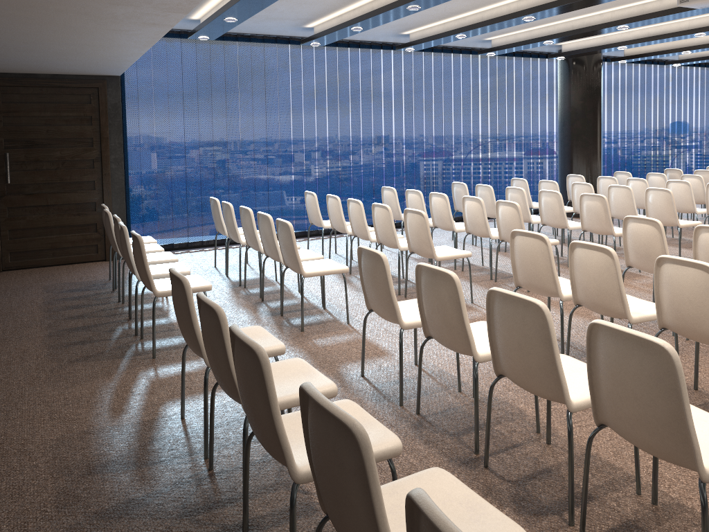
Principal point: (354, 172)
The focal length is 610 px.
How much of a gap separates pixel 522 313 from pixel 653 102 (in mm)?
12356

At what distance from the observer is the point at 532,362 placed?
2508mm

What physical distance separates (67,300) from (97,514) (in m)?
3.97

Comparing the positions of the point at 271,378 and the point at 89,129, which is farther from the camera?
the point at 89,129

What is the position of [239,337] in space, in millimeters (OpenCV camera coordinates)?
(-392, 562, 2061)

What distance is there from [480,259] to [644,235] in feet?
10.1

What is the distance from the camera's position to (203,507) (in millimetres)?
2591

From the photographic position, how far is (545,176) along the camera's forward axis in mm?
11909

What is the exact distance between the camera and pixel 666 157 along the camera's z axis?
13498mm

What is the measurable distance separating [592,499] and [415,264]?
491 cm

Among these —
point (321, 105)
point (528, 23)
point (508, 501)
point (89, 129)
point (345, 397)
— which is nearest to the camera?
point (508, 501)

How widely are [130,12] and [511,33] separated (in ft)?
22.2

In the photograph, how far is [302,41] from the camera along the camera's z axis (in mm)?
8677

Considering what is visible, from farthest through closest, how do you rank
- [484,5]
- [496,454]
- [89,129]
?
[89,129], [484,5], [496,454]

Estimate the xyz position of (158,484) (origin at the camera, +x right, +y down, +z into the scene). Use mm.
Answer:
(-893, 1426, 2771)

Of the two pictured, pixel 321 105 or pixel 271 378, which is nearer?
pixel 271 378

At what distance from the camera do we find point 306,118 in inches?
375

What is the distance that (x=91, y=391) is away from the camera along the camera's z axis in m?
3.83

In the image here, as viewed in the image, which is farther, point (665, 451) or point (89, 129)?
point (89, 129)

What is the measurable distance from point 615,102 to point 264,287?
934cm

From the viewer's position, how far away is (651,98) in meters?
13.4

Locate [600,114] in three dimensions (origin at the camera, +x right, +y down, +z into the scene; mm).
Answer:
(4578, -1071, 11287)

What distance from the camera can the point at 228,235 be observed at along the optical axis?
22.8 ft
